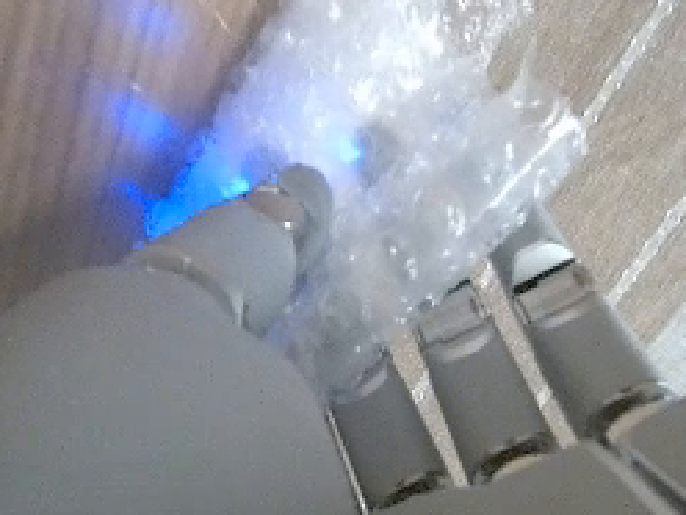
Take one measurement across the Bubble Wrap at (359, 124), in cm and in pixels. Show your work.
Real size ≈ 7.0 cm
Edges: (263, 28), (486, 251)
Apparent size = √((486 - 263)² + (251 - 28)²) = 315 px
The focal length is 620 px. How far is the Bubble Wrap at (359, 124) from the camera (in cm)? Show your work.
Distance from the camera = focal length · real size / apparent size = 620 · 7.0 / 315 = 13.8 cm
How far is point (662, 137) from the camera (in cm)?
52.7
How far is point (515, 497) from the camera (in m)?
0.072
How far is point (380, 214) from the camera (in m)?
0.133
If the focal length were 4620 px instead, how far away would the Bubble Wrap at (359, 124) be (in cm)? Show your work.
Distance from the camera = focal length · real size / apparent size = 4620 · 7.0 / 315 = 102.7 cm
